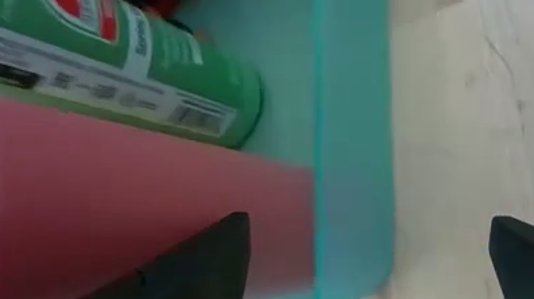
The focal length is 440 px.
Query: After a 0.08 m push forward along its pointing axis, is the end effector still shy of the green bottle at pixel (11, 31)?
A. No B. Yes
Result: A.
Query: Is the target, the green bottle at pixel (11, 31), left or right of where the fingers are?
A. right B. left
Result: B.
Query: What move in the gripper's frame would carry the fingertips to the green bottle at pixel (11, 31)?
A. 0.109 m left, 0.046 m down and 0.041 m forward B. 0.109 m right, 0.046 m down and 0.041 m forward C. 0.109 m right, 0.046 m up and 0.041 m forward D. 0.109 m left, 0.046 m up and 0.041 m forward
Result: D.
